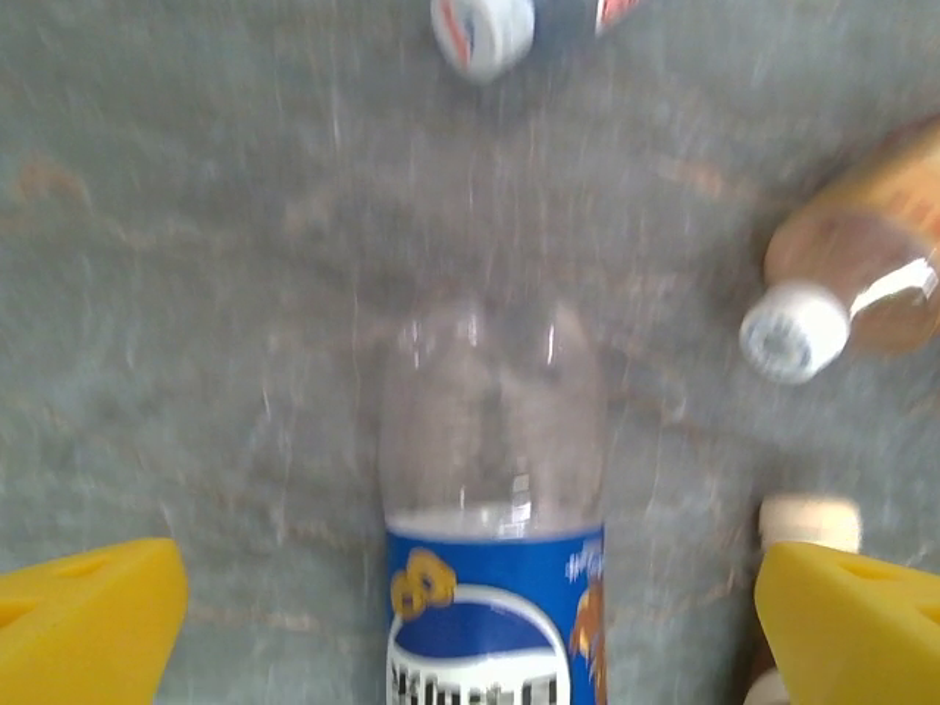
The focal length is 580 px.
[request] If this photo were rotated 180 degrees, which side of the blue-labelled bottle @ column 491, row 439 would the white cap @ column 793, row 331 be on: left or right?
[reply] left
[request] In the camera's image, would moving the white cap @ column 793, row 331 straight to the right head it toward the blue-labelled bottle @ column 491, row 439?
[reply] no
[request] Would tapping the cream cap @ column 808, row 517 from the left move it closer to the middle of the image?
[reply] no
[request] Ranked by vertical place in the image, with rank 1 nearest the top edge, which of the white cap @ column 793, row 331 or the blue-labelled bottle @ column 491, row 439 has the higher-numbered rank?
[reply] the blue-labelled bottle
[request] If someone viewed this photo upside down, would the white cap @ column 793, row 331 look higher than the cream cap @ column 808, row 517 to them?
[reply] no
